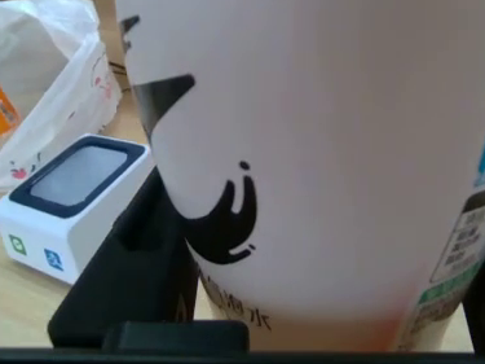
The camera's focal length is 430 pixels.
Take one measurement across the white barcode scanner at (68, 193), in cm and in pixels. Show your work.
Actual size ≈ 12.3 cm
Edges: (21, 261), (108, 138)
Size in pixels = √((108 - 21)² + (261 - 138)²) = 151 px
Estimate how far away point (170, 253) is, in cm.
8.1
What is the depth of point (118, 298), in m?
0.07
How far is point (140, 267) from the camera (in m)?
0.08
